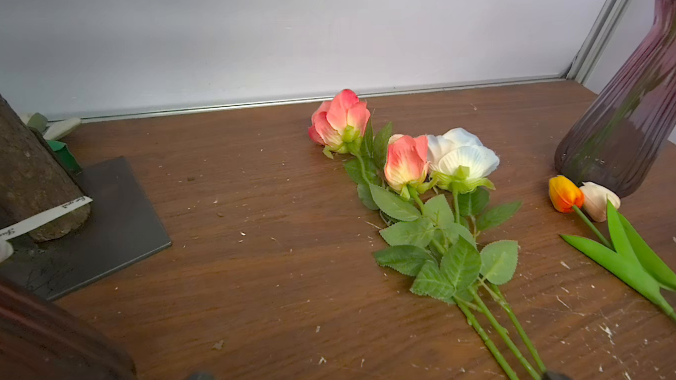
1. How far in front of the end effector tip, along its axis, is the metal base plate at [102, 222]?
about 7.7 inches
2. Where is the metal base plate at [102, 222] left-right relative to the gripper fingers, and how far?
9.7 inches left
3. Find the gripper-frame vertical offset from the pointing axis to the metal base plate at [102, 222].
2.9 inches down
